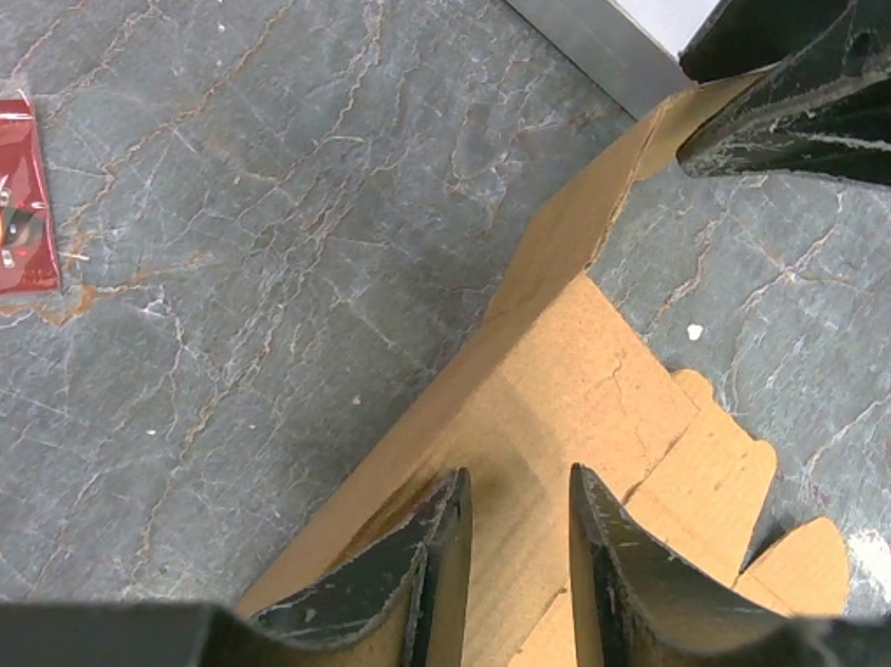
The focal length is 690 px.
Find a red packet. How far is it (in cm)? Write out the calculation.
Pixel: (4, 235)
Edge pixels: (7, 98), (7, 294)
Apparent size = 294 - 98 = 196 px
Real size: about 5.9 cm
Distance from the camera = focal length * real size / apparent size = 690 * 5.9 / 196 = 20.8 cm
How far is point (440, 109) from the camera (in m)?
0.25
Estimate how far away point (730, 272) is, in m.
0.29
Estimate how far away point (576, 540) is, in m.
0.13
